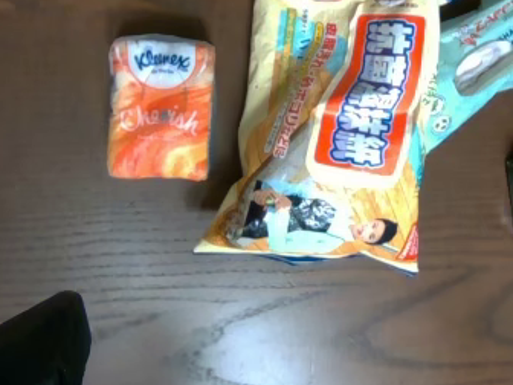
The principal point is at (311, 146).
[request] Assuming camera axes x right, y down, z forward, what's the position vector of the packet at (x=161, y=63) with respect to the gripper fingertips, in millimeters?
[reply] [-77, -76, 157]
